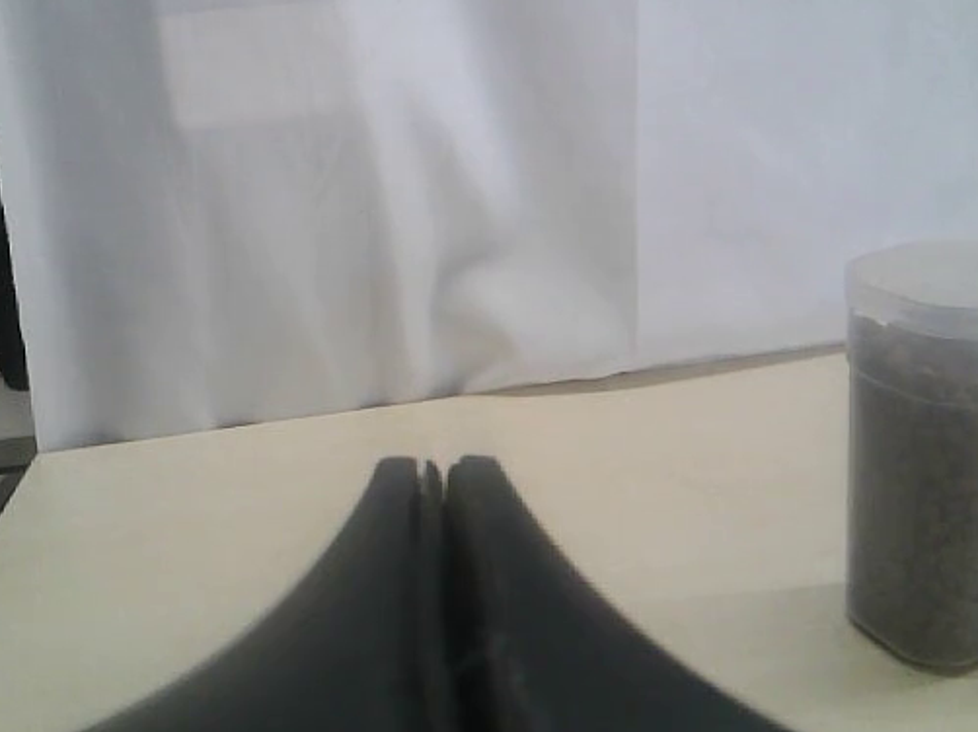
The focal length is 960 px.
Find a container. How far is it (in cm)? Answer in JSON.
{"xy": [957, 324], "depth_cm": 37.8}
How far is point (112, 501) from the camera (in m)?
0.65
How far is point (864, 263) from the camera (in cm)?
42.7
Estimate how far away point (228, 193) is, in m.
0.67
